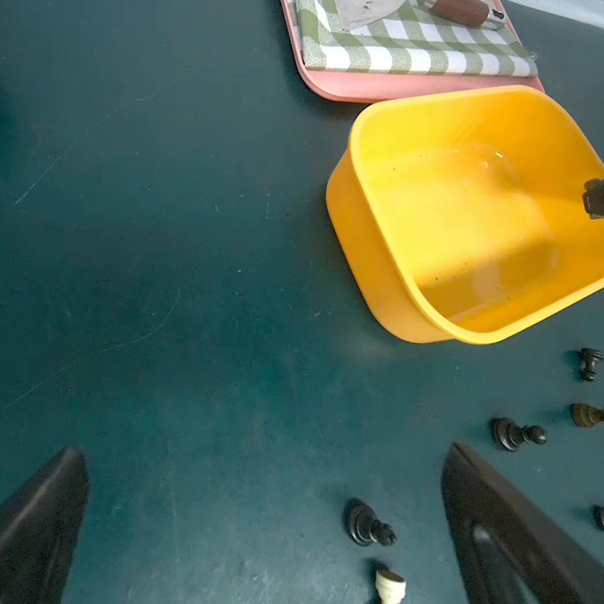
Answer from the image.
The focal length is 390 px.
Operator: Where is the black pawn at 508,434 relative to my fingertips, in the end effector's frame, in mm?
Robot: Right by 171 millimetres, down by 137 millimetres, forward by 126 millimetres.
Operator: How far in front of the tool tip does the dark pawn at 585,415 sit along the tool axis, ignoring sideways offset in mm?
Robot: 151 millimetres.
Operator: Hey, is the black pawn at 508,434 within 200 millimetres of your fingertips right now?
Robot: No.
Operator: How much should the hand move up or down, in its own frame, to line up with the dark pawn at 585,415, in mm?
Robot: Down by 148 millimetres.
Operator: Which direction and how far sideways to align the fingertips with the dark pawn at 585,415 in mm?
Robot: Right by 248 millimetres.
